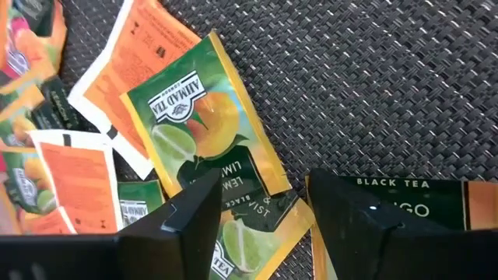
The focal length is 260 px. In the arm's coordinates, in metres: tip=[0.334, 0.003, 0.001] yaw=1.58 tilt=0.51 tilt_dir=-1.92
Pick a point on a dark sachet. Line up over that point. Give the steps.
Dark sachet: pixel (404, 194)
Where the gripper would land: (275, 177)
Error right in the image ≈ 0.050 m
Error up in the image ≈ 0.001 m
Image right, in the arm's axes = (cos(yaw), sin(yaw)) = (cos(1.58), sin(1.58)) = (-0.009, 1.000)
Image up, in the arm's axes = (-sin(yaw), cos(yaw)) = (-1.000, -0.009)
Move = error right × image right + error up × image up = 0.050 × (-0.009, 1.000) + 0.001 × (-1.000, -0.009) = (-0.001, 0.050) m
Target = tip + move = (0.334, 0.003) + (-0.001, 0.050) = (0.333, 0.053) m
Length of the move = √((-0.001)² + 0.050²) = 0.050 m
Lined up before the move (within 0.02 m)? 0.050 ≥ 0.02, so no
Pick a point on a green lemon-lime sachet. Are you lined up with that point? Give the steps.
Green lemon-lime sachet: pixel (199, 127)
Where the gripper would land: (275, 177)
Error right in the image ≈ -0.039 m
Error up in the image ≈ 0.020 m
Image right, in the arm's axes = (cos(yaw), sin(yaw)) = (cos(1.58), sin(1.58)) = (-0.009, 1.000)
Image up, in the arm's axes = (-sin(yaw), cos(yaw)) = (-1.000, -0.009)
Move = error right × image right + error up × image up = -0.039 × (-0.009, 1.000) + 0.020 × (-1.000, -0.009) = (-0.020, -0.039) m
Target = tip + move = (0.334, 0.003) + (-0.020, -0.039) = (0.314, -0.036) m
Length of the move = √((-0.020)² + (-0.039)²) = 0.044 m
Lined up (within 0.02 m)? 0.044 ≥ 0.02, so no
